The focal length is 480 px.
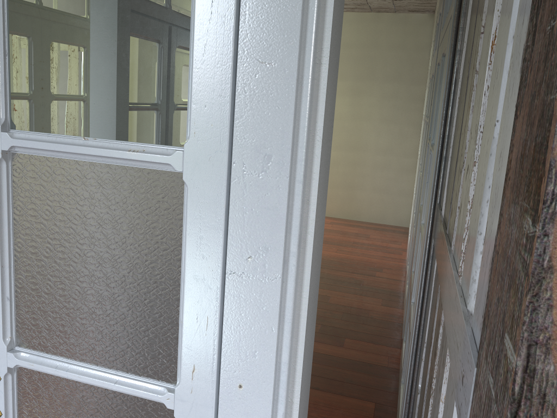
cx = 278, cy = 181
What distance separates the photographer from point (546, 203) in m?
0.39

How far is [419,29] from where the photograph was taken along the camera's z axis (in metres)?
6.59

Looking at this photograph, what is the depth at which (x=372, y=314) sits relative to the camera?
401 cm

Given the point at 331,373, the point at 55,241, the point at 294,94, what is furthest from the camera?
the point at 331,373

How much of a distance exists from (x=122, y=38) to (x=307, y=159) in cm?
37

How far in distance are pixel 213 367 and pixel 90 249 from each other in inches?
12.1

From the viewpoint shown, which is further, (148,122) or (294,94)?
(148,122)

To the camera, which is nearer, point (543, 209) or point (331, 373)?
point (543, 209)

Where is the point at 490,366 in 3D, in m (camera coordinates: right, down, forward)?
(0.23, 0.20, 0.52)

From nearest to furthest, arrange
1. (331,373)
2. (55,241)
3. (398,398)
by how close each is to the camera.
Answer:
(55,241)
(398,398)
(331,373)

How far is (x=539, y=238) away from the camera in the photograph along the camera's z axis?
400mm

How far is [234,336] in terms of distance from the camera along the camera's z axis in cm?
79

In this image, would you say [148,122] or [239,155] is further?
[148,122]

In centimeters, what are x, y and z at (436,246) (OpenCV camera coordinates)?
(48, 19, 146)

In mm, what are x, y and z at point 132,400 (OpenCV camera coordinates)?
(-273, 408, 900)

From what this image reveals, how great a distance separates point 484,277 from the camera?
26.0 inches

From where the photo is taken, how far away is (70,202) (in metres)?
0.87

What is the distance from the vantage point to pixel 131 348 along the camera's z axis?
2.90 feet

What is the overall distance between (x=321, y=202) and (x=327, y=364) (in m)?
2.68

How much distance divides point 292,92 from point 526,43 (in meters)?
0.31

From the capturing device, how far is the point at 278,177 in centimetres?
73

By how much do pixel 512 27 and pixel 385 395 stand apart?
2.69 metres

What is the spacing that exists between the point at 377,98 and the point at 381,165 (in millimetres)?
961
